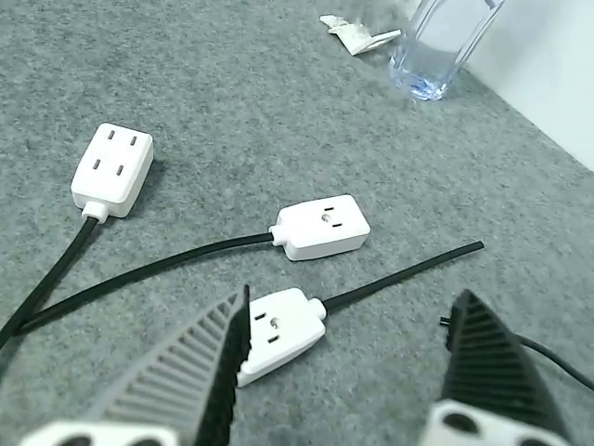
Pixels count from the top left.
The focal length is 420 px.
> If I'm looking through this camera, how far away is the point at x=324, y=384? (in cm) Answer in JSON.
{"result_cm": 20}
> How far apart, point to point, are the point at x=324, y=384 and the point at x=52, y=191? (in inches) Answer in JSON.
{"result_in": 7}
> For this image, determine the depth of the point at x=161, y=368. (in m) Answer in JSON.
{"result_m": 0.09}
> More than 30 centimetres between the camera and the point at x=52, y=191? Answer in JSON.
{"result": false}
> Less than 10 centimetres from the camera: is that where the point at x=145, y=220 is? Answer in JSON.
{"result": false}
